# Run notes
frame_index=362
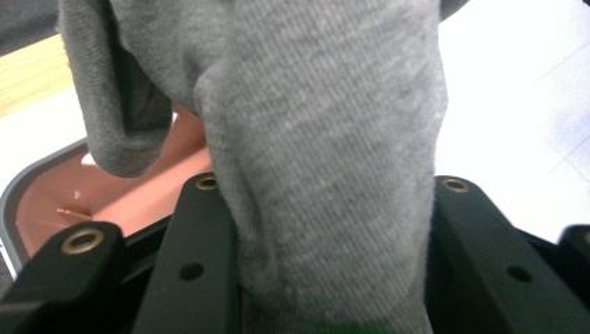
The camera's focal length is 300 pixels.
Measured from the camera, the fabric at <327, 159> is 2.2in away.
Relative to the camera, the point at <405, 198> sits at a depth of 2.4in.
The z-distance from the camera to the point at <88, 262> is 2.3in.
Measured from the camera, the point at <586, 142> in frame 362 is 14.9in away.
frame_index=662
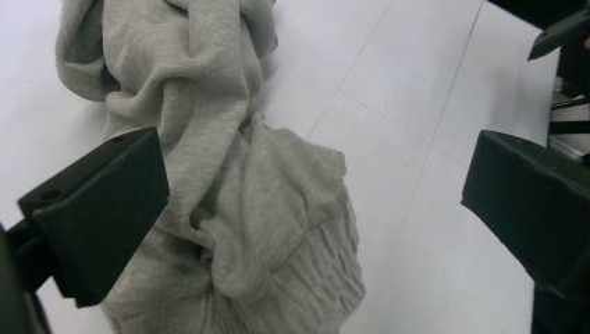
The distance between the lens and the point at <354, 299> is 7.0in.
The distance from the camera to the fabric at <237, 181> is 5.2in.
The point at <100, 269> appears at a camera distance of 2.5in.
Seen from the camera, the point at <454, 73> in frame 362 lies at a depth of 15.3in.
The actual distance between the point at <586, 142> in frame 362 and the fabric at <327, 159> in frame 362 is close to 19.0in.
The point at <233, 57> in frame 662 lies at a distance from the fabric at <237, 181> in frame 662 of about 2.0in.
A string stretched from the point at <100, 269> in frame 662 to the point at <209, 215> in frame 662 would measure 2.3in.
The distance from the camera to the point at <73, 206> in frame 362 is 10.4in.
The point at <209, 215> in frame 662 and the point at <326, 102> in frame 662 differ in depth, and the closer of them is the point at <209, 215> in frame 662.
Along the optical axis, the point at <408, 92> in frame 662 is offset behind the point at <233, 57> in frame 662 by 6.0in.
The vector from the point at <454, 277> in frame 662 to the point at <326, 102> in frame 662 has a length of 6.3in.
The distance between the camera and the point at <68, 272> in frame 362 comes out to 2.2in.
